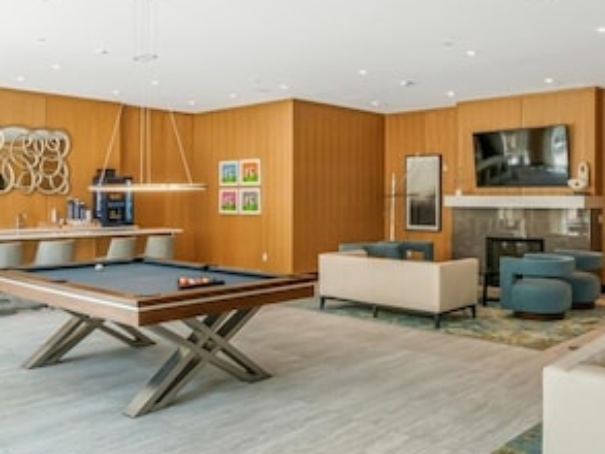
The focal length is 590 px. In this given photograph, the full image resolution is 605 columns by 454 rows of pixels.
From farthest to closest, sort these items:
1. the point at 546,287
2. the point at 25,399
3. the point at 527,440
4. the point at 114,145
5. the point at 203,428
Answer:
the point at 114,145 → the point at 546,287 → the point at 25,399 → the point at 203,428 → the point at 527,440

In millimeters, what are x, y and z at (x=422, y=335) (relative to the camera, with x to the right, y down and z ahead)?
(1327, 1173, 6333)

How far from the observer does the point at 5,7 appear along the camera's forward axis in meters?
6.04

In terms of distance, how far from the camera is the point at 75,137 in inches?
438

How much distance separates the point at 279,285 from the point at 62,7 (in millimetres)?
3420

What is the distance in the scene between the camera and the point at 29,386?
5.33 metres

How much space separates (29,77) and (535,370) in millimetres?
8241

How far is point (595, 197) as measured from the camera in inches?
333

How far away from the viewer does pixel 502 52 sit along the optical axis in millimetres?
6749

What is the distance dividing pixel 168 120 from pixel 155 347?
702cm

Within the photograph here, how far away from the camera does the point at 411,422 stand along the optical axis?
13.1 feet

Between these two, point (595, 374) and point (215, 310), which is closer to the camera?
point (595, 374)

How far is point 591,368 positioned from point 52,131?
10.2 metres

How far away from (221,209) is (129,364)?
21.6 feet

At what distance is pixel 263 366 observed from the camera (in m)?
5.52

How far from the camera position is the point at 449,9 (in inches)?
209

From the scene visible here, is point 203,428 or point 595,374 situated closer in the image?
point 595,374

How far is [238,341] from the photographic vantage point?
6523 mm

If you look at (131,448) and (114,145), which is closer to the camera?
(131,448)

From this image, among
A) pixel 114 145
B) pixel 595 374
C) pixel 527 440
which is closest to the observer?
pixel 595 374

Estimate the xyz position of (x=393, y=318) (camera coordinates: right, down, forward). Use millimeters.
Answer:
(1155, 1124, 7236)

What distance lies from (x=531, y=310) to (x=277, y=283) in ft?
11.8

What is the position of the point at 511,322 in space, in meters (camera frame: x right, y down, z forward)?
(2.48, 1.14, 6.70)
